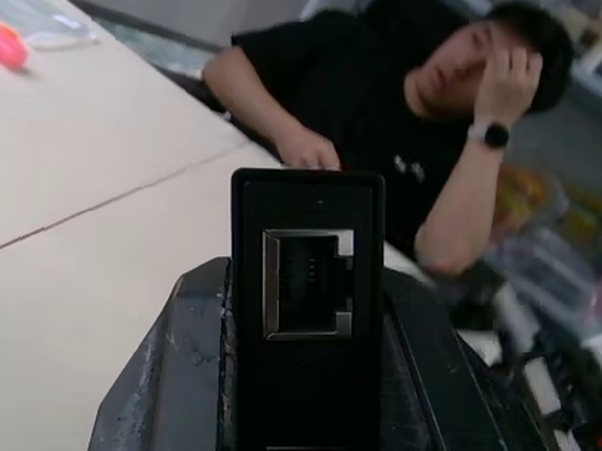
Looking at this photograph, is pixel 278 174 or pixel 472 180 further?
pixel 472 180

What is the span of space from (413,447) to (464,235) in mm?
952

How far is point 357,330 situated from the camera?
78mm

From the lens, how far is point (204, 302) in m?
0.08

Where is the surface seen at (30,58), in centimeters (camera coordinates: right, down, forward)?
(-24.4, -15.2, 50.2)

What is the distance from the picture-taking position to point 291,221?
0.08 meters

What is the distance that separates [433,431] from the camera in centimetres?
6.2

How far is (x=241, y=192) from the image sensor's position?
0.257ft

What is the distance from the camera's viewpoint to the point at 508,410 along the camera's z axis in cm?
6.7

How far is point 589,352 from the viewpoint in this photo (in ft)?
0.71

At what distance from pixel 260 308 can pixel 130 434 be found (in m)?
0.02

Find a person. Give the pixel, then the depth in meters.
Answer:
(396, 102), 1.086 meters

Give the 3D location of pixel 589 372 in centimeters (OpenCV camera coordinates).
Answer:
(10.0, 5.1, 21.3)

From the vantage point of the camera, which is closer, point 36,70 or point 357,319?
point 357,319

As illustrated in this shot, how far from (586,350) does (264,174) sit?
0.18 metres

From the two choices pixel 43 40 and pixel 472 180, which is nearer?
pixel 43 40

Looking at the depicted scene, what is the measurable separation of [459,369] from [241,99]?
95.5 centimetres

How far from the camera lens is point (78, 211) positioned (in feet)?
1.14

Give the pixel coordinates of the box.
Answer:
(309,204)
